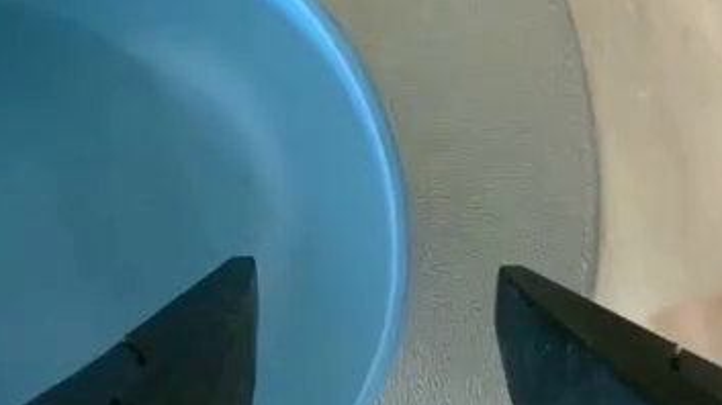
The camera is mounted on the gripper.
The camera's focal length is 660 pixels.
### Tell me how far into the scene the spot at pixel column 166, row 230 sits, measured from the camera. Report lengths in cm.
19.1 centimeters

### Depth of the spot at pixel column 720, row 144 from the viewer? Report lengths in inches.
7.8 inches

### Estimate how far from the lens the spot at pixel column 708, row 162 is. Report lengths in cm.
19.9 centimeters

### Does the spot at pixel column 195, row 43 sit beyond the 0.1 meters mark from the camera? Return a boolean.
true

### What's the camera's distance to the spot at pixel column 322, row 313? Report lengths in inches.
6.3 inches

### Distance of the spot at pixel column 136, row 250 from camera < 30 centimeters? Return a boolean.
true

